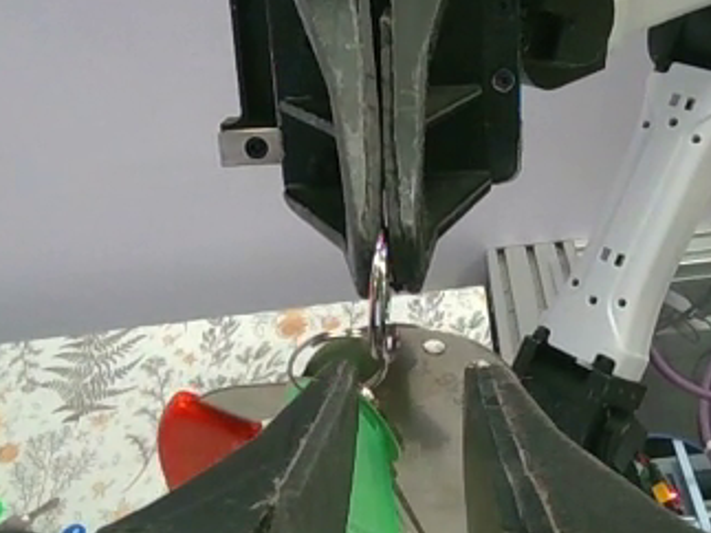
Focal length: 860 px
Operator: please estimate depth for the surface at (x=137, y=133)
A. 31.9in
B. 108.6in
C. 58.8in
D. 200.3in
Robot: A.
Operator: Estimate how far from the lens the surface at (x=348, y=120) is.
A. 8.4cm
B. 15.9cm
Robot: B.
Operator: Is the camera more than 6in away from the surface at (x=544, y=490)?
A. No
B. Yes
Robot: A.
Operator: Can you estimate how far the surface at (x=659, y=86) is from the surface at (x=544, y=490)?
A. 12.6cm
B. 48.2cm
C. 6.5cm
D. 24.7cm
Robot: B.
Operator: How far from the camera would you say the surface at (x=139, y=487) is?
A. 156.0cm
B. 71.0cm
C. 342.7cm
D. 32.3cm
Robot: B.
